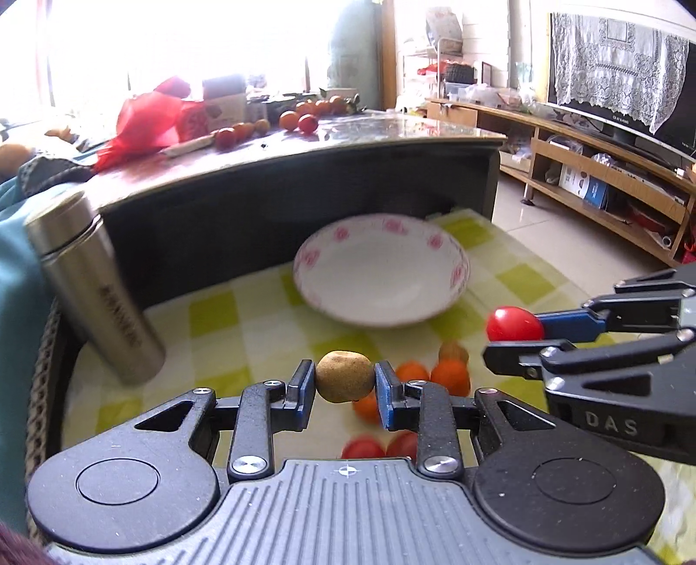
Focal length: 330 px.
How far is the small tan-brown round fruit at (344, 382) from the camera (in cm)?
14.9
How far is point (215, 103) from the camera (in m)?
0.541
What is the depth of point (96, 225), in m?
0.195
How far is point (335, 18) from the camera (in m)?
2.009
